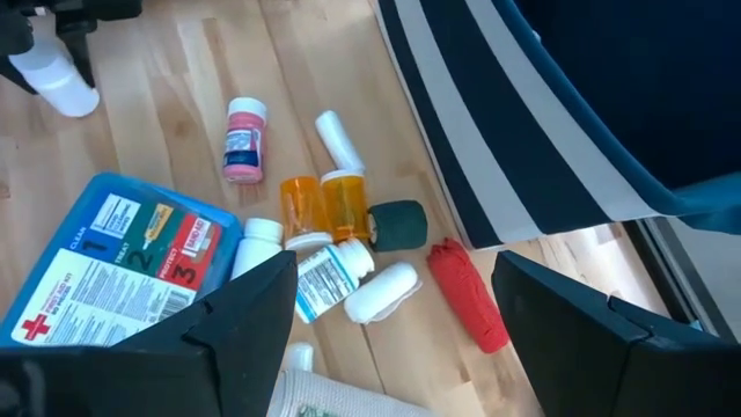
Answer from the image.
**If the red roll seen at (469,294) and the pink-capped bottle seen at (244,144) were packed in a box in reverse order from how the photo shows them, which side would the red roll seen at (469,294) be on, right or left?
Options: right | left**
left

**Would you need to add to the pink-capped bottle seen at (244,144)'s x-coordinate to reach the centre's x?
Options: no | yes**
yes

**Suppose someone at the camera is told the red roll seen at (469,294) is rightward of the white tube seen at (337,139). Were they told the truth?
Options: no | yes**
yes

